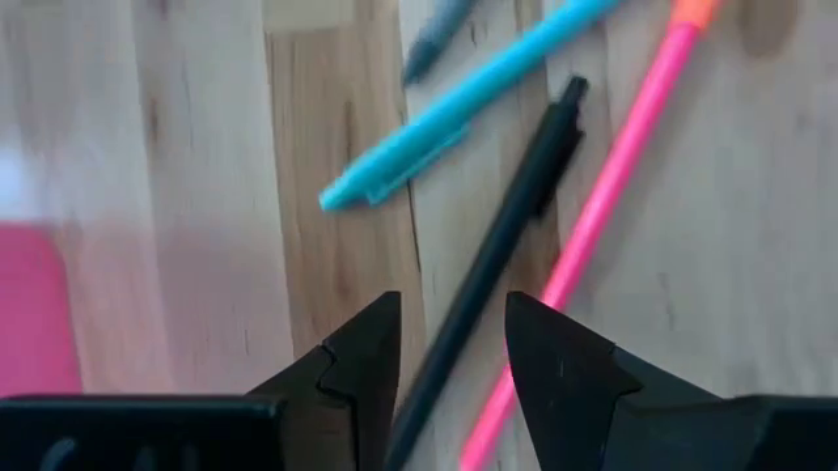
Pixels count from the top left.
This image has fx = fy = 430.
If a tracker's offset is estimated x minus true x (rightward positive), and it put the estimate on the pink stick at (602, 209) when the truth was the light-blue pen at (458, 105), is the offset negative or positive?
positive
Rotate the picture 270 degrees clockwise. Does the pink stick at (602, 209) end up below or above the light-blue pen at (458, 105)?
above
